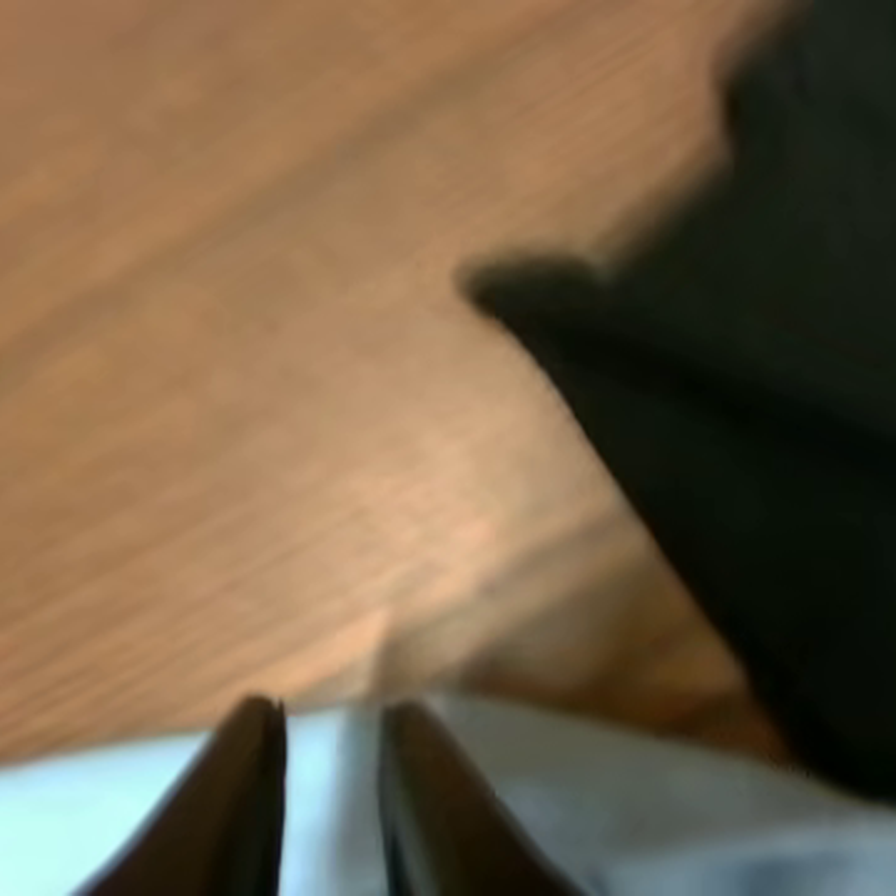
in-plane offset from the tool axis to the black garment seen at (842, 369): 8 cm right and 3 cm up
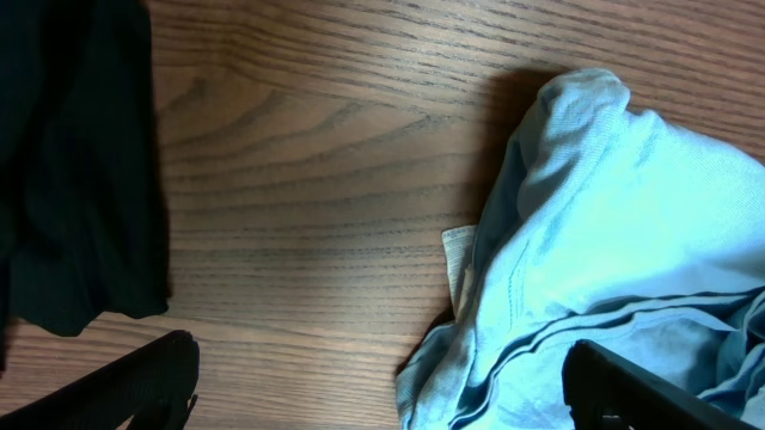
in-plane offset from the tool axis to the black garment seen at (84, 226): 12 cm left and 0 cm up
